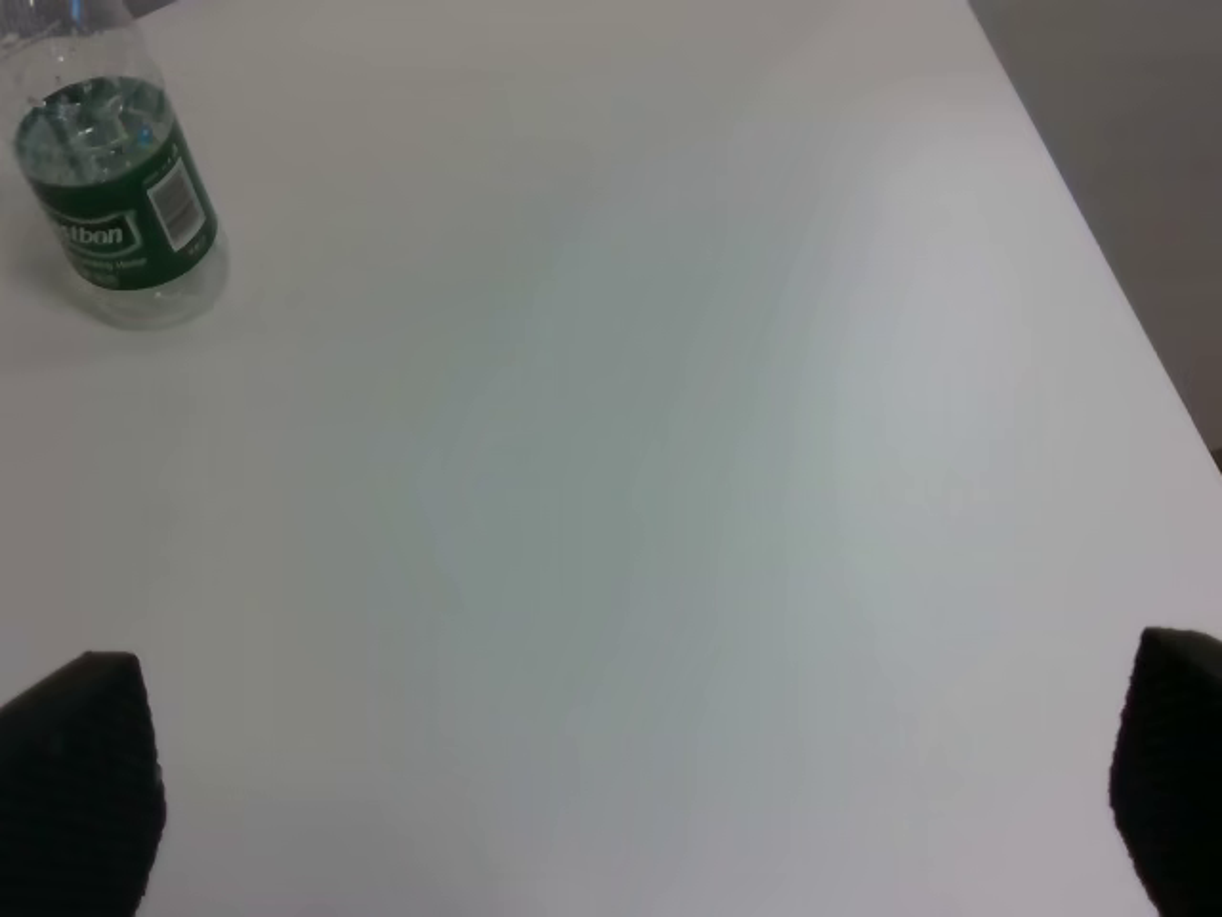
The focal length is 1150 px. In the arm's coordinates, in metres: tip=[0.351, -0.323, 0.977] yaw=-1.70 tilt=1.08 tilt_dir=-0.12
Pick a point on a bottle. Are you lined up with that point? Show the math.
Bottle: at (96, 132)
Spot straight below the gripper: below the picture
Gap right in the picture: about -0.180 m
Gap up in the picture: about 0.289 m
Picture right, in the arm's axes = (cos(yaw), sin(yaw)) = (cos(-1.70), sin(-1.70)) = (-0.129, -0.992)
Picture up, in the arm's axes = (-sin(yaw), cos(yaw)) = (0.992, -0.129)
Move = gap right * picture right + gap up * picture up = -0.180 * (-0.129, -0.992) + 0.289 * (0.992, -0.129) = (0.310, 0.141) m
New position = tip + move = (0.351, -0.323) + (0.310, 0.141) = (0.661, -0.182) m
Length of the move = sqrt(0.310^2 + 0.141^2) = 0.341 m
Lined up (within 0.02 m)? 0.341 >= 0.02, so no
